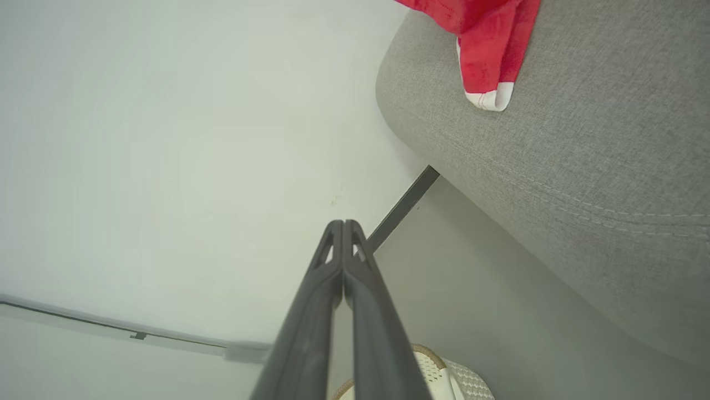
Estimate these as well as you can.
3D distance between point (224, 250) and point (625, 311) - 77.0 centimeters
direct distance point (512, 45)–point (228, 115) - 51.9 centimeters
more distant of point (219, 306) / point (625, 311) - Point (219, 306)
measured distance point (219, 306) to point (451, 330) - 68.4 centimeters
farther item, point (512, 45) vs point (228, 115) - Point (228, 115)
point (585, 35) z-depth - 16.4 centimeters
